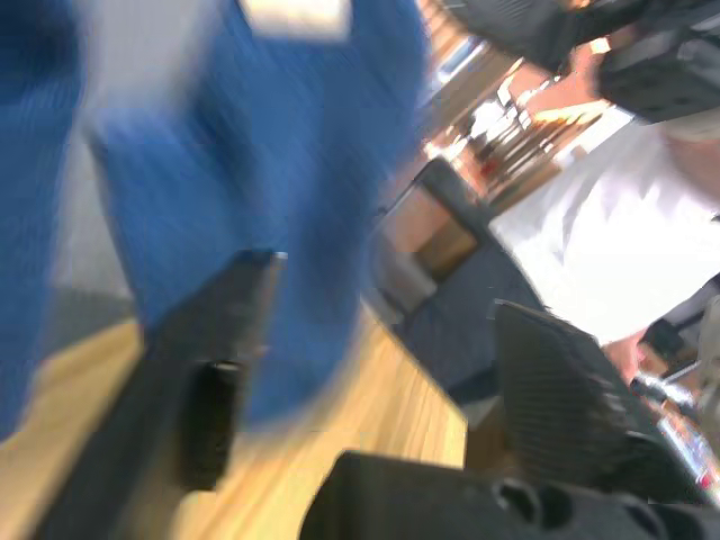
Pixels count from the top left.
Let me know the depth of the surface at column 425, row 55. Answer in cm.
Roughly 13 cm.
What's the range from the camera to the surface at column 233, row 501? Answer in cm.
28 cm from the camera.
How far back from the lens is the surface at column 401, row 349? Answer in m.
It's 0.60 m away.
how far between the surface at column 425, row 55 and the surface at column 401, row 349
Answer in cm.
Close to 50 cm.
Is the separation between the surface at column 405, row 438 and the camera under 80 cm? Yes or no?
Yes.
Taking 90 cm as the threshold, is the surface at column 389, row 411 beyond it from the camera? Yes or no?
No.
